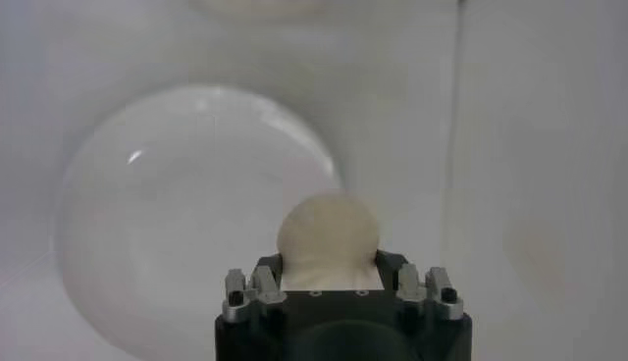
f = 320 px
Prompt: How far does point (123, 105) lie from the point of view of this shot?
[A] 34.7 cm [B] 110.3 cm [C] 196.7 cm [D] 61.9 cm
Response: A

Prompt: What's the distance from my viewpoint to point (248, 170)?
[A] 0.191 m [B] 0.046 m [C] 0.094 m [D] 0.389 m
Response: D

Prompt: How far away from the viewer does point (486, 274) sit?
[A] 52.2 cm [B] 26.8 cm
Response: A

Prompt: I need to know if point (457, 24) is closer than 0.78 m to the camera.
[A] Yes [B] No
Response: A

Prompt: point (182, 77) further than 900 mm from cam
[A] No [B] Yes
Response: A

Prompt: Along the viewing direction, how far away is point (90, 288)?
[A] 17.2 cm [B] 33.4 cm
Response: B

